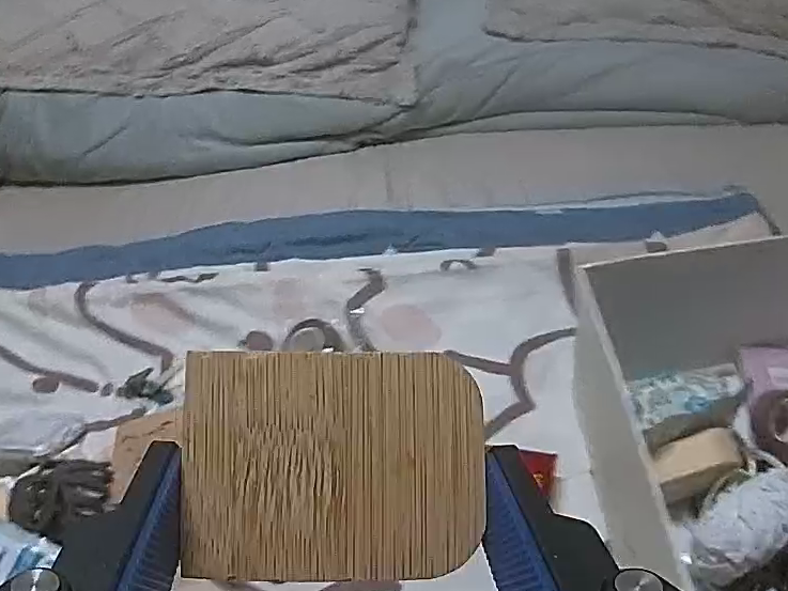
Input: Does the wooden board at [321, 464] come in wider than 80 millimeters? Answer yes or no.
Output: no
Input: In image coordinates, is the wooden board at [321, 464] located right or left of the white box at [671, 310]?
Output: left
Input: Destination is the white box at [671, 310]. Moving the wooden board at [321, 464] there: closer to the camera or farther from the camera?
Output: farther
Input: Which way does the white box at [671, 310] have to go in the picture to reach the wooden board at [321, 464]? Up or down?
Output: down
